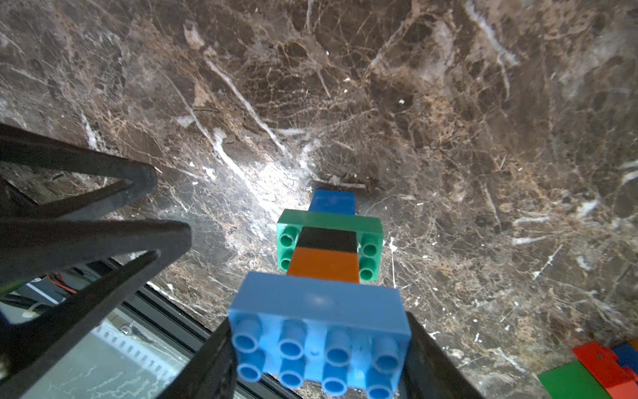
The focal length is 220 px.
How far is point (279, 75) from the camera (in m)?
0.158
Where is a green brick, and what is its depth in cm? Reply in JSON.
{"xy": [366, 226], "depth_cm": 13.2}
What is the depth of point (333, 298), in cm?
8.5
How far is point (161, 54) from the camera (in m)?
0.163
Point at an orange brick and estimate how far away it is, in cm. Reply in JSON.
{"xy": [315, 263], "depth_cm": 10.3}
